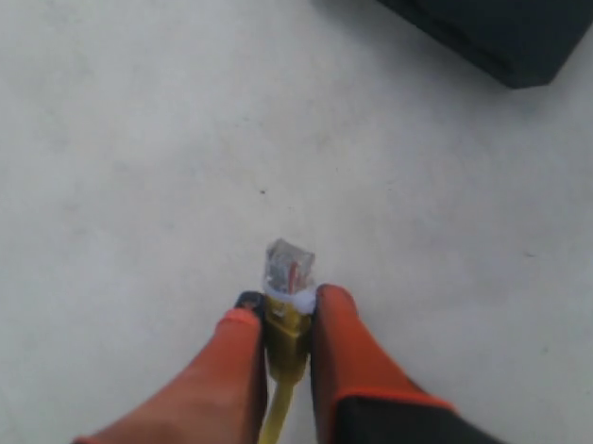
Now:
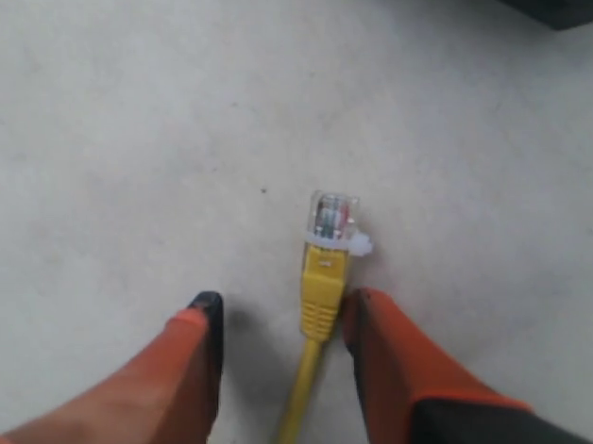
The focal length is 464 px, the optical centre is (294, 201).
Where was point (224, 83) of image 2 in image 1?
[240, 102]
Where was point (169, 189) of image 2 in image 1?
[185, 184]
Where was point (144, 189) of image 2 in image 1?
[164, 182]
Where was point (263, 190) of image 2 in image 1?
[262, 192]
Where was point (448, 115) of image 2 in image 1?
[419, 147]
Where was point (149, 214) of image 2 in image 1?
[166, 203]
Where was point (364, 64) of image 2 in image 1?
[356, 99]
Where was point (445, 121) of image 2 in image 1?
[416, 152]
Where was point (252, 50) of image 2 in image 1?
[266, 78]
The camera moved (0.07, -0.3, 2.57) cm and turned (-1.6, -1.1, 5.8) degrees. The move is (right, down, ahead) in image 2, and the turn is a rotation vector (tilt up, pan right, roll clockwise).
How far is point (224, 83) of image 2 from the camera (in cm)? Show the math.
Same point in image 1: (240, 102)
Lens distortion: small
Without the rotation = (240, 102) rotated by (1.6, 1.1, -5.8) degrees = (238, 94)
Parallax in x = 238 - 224 = 14 px
Pixels from centre = 238 - 294 = -56 px
Depth = (focal length * move right - pixels from centre * move ahead) / parallax = (464 * 0.07 - (-56) * 2.57) / 14 = (32.48 - (-143.92)) / 14 = 176.4 / 14 = 12.6 cm
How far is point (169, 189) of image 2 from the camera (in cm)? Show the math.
Same point in image 1: (185, 184)
Lens distortion: small
Without the rotation = (185, 184) rotated by (1.6, 1.1, -5.8) degrees = (192, 182)
Parallax in x = 192 - 169 = 23 px
Pixels from centre = 192 - 294 = -102 px
Depth = (focal length * move right - pixels from centre * move ahead) / parallax = (464 * 0.07 - (-102) * 2.57) / 23 = (32.48 - (-262.14)) / 23 = 294.62 / 23 = 12.8 cm
